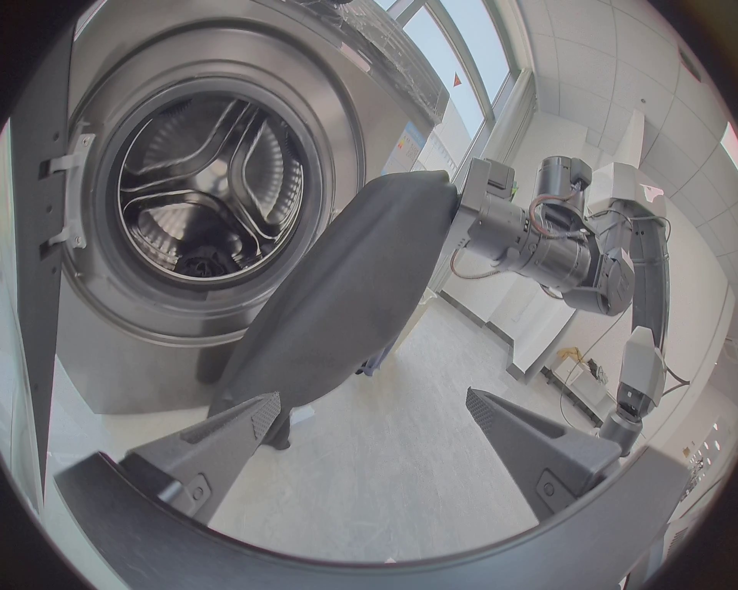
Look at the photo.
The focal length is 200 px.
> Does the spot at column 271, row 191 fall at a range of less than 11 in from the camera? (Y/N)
N
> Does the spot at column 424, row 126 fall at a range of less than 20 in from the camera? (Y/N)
Y
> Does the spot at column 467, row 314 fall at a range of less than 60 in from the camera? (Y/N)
N
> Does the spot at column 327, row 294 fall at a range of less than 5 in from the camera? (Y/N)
N
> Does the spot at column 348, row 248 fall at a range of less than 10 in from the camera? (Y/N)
Y
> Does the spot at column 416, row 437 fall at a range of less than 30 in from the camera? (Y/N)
Y
